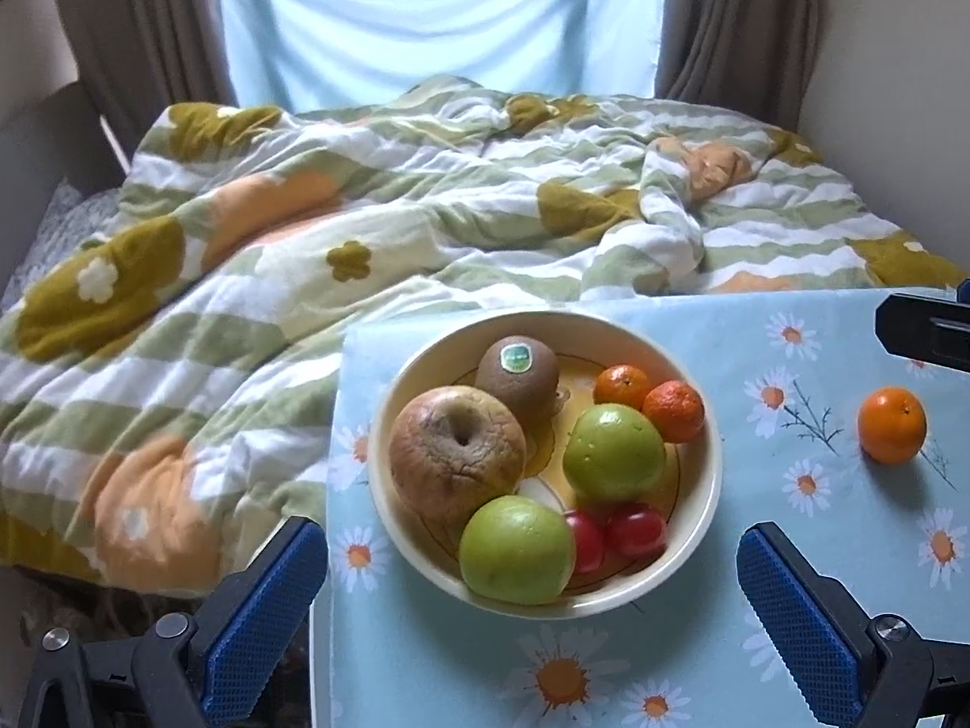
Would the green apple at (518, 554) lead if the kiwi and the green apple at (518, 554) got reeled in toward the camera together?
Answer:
yes
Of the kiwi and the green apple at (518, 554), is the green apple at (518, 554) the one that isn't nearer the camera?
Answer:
no
